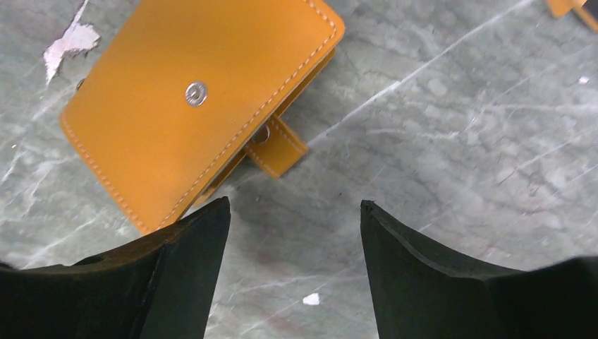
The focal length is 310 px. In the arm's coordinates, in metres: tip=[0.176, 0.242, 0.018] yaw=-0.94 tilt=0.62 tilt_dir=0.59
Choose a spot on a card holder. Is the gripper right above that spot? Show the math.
Card holder: at (204, 68)
Going straight down, the gripper lands at: (293, 198)
Gap right in the picture ≈ -0.030 m
Gap up in the picture ≈ 0.063 m
Picture right, in the arm's axes = (cos(yaw), sin(yaw)) = (cos(-0.94), sin(-0.94)) = (0.590, -0.808)
Picture up, in the arm's axes = (-sin(yaw), cos(yaw)) = (0.808, 0.590)
Move = gap right · picture right + gap up · picture up = -0.030 · (0.590, -0.808) + 0.063 · (0.808, 0.590) = (0.033, 0.061) m
Target = tip + move = (0.176, 0.242) + (0.033, 0.061) = (0.209, 0.303) m
Length of the move = √(0.033² + 0.061²) = 0.069 m
Lined up (within 0.02 m)? 0.069 ≥ 0.02, so no
